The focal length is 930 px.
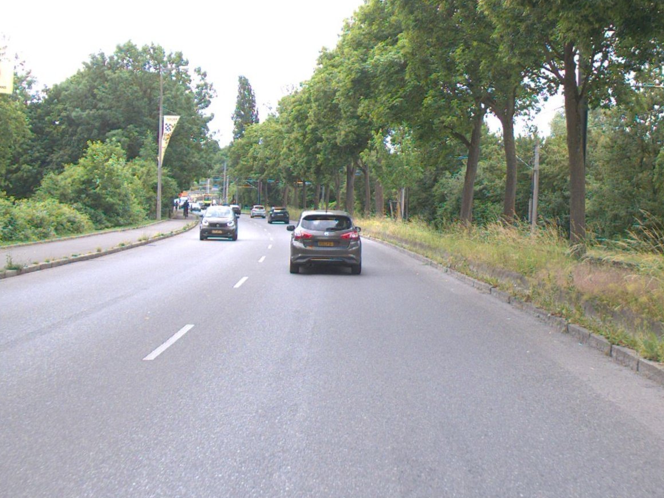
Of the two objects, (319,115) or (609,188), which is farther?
(319,115)

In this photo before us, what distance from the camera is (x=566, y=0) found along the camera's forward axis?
10368 mm

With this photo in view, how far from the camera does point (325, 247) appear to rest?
21696 mm

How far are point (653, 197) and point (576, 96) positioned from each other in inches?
1253

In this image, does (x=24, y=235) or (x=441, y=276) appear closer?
(x=441, y=276)

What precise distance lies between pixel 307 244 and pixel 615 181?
1454 inches

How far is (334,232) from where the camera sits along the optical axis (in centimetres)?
2195

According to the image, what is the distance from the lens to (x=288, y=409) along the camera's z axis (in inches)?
288

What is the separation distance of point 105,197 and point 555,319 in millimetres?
40179

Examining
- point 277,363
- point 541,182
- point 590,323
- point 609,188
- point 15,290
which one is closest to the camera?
point 277,363

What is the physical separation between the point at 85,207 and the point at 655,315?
42126mm

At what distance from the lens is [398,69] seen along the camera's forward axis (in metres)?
28.2

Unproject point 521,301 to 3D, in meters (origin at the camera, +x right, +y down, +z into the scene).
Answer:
(3.20, 0.85, 15.57)

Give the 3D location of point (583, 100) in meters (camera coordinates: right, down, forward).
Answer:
(6.31, -3.55, 22.80)

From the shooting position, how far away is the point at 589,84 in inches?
916

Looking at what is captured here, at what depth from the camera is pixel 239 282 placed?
19.9 meters

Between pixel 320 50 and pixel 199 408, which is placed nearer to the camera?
pixel 199 408

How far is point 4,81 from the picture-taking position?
1035 inches

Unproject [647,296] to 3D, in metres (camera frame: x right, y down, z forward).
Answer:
(3.66, 0.52, 10.60)

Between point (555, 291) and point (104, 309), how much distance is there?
691 centimetres

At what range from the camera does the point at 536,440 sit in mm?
6409

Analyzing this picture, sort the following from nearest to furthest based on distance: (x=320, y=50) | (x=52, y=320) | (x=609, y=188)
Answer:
(x=52, y=320) < (x=609, y=188) < (x=320, y=50)

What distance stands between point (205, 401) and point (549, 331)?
19.9 feet
